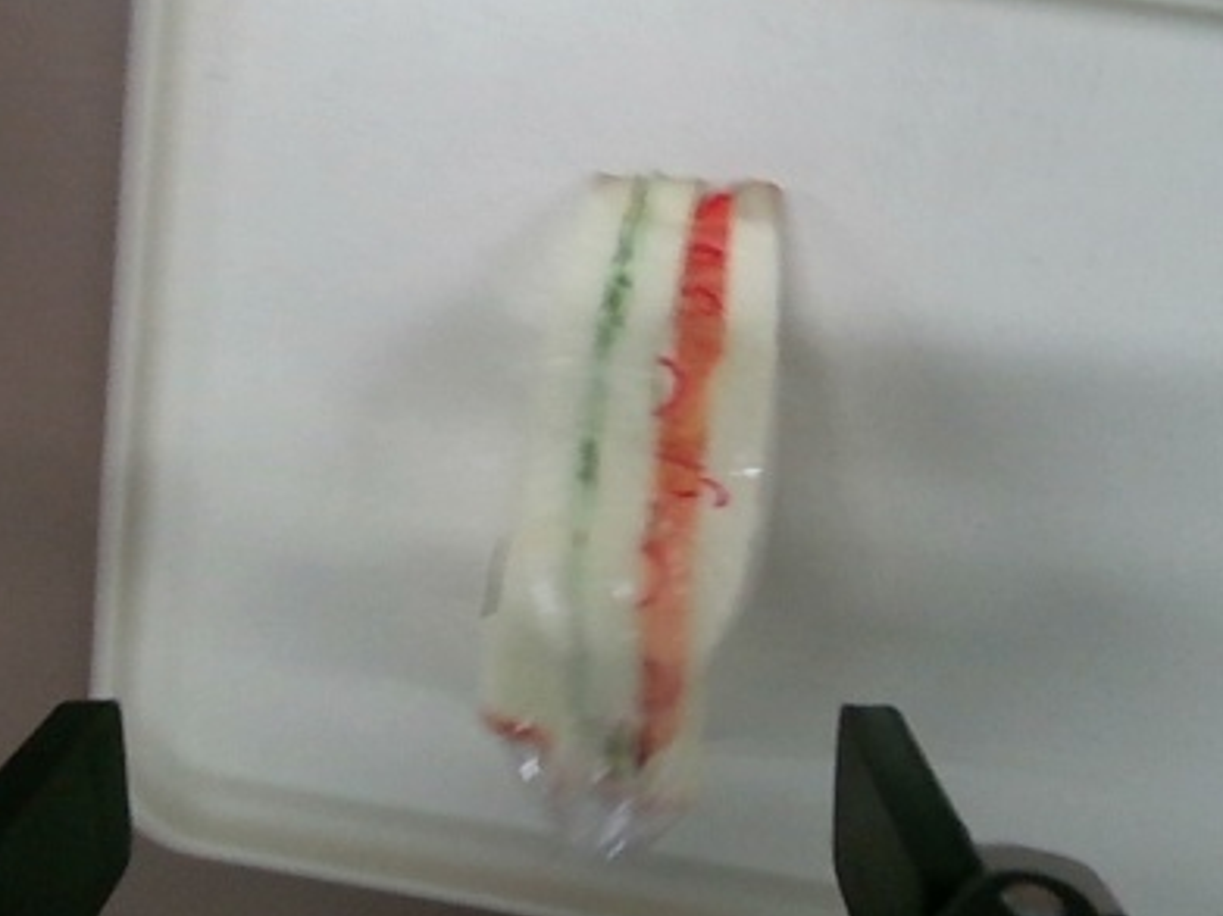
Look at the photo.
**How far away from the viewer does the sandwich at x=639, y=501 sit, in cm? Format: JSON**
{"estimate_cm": 26.0}

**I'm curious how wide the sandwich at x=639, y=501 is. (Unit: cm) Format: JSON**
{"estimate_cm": 5.5}

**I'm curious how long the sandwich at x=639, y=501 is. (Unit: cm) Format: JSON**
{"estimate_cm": 15.5}

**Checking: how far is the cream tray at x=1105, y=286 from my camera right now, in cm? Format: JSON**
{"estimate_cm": 29.8}

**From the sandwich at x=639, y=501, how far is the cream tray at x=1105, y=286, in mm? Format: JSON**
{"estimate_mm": 132}

